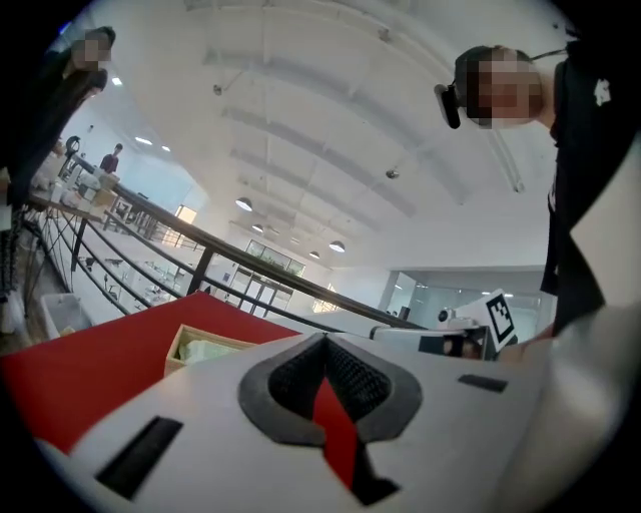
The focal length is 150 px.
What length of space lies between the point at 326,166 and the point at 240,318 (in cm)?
379.6

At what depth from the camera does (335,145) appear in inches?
109.69

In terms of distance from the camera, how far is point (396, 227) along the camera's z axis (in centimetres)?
423.4

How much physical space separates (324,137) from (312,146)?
41.3 centimetres

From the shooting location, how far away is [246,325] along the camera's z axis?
0.588 m

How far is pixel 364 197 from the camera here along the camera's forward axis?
3.894m

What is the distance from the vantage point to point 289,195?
5.076 meters

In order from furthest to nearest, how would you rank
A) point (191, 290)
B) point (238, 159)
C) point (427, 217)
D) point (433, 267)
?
1. point (238, 159)
2. point (427, 217)
3. point (433, 267)
4. point (191, 290)

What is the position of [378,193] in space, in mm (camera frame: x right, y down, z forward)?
(1421, -1603, 3520)

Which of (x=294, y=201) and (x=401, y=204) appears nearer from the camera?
(x=401, y=204)

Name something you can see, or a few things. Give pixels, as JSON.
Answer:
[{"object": "container", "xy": [177, 347]}, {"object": "black railing", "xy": [150, 216]}]

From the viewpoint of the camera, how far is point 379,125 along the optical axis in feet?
6.341

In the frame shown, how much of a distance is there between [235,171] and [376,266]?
5.983 metres

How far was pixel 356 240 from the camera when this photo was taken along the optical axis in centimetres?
603.9

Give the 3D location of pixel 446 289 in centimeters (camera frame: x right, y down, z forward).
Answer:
(358.3, 93.0, 357.1)

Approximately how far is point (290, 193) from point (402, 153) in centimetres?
370.6

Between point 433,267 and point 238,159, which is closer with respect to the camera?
point 433,267

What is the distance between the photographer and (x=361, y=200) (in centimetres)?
406.2
